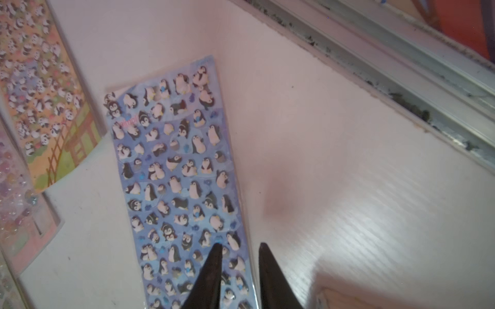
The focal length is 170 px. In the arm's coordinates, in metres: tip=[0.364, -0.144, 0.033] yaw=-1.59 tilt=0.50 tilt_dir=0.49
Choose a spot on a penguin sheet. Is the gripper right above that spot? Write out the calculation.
Penguin sheet: pixel (182, 174)
Going straight down, the gripper lands at: (248, 234)
Offset right in the picture ≈ -0.050 m
Offset up in the picture ≈ 0.036 m
Picture right, in the arm's axes = (cos(yaw), sin(yaw)) = (cos(-1.59), sin(-1.59)) = (-0.019, -1.000)
Picture up, in the arm's axes = (-sin(yaw), cos(yaw)) = (1.000, -0.019)
Move = offset right · picture right + offset up · picture up = -0.050 · (-0.019, -1.000) + 0.036 · (1.000, -0.019) = (0.037, 0.049) m
New position = tip + move = (0.364, -0.144) + (0.037, 0.049) = (0.401, -0.095) m
Length of the move = √(0.037² + 0.049²) = 0.061 m
Lined up (within 0.02 m)? 0.061 ≥ 0.02, so no
